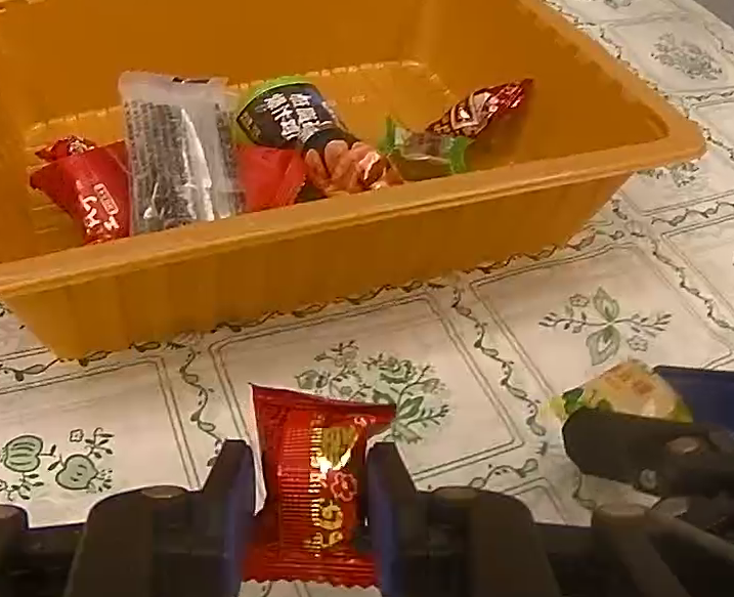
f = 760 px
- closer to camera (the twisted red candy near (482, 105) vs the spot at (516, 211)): The spot at (516, 211).
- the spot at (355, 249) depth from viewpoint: 249 mm.
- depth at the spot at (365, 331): 270 mm.
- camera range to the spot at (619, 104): 293 mm.
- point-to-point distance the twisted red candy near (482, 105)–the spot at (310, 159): 84 mm.
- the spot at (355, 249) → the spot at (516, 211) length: 62 mm.
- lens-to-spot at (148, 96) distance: 257 mm.
